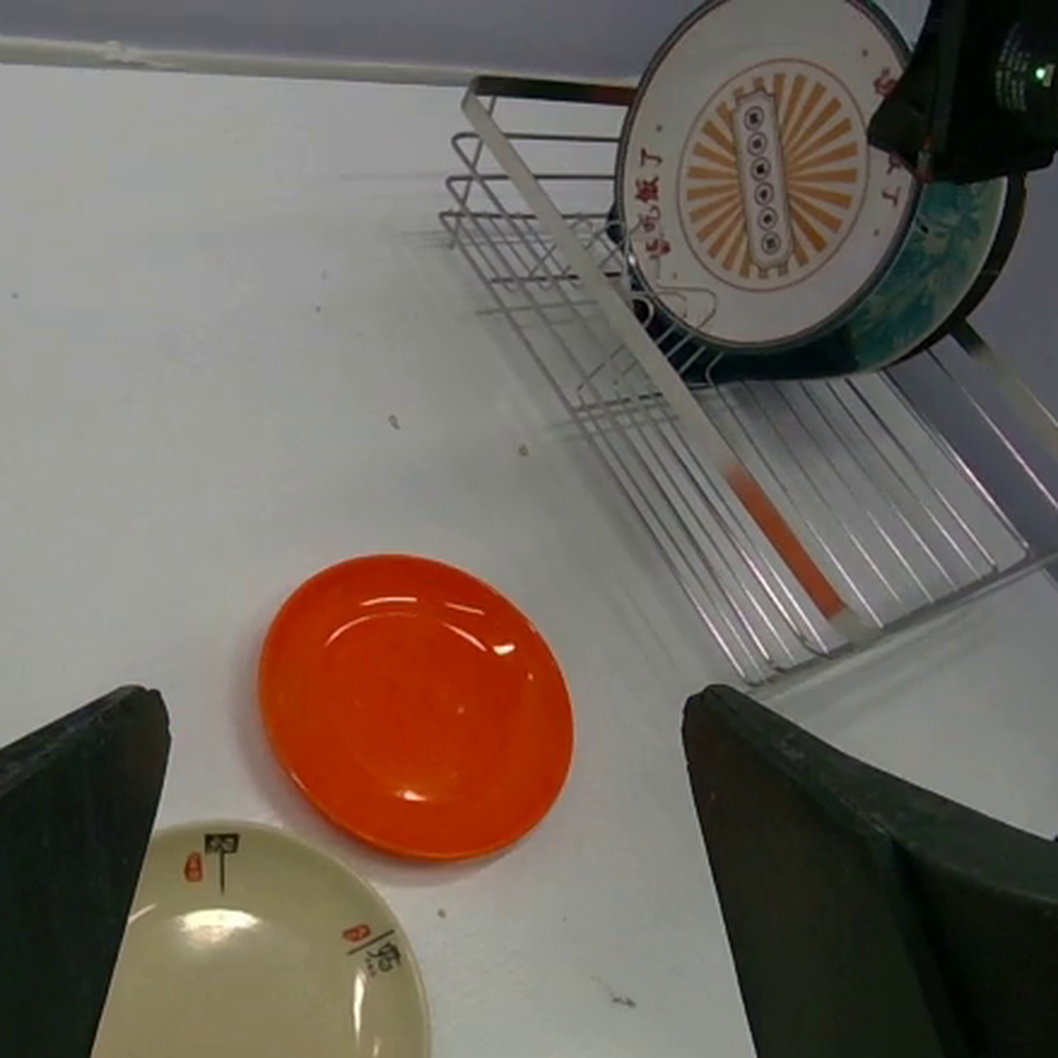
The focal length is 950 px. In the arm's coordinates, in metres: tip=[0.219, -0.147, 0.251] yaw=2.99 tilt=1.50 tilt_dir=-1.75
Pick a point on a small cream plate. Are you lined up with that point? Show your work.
Small cream plate: pixel (266, 1018)
Spot straight below the gripper: (193, 1000)
Gap right in the picture ≈ 0.027 m
Gap up in the picture ≈ -0.004 m
Picture right, in the arm's axes = (cos(yaw), sin(yaw)) = (cos(2.99), sin(2.99)) = (-0.989, 0.151)
Picture up, in the arm's axes = (-sin(yaw), cos(yaw)) = (-0.151, -0.989)
Move = gap right × picture right + gap up × picture up = 0.027 × (-0.989, 0.151) + (-0.004) × (-0.151, -0.989) = (-0.026, 0.008) m
Target = tip + move = (0.219, -0.147) + (-0.026, 0.008) = (0.193, -0.139) m
Distance to move = √((-0.026)² + 0.008²) = 0.027 m
Lined up (within 0.02 m)? 0.027 ≥ 0.02, so no
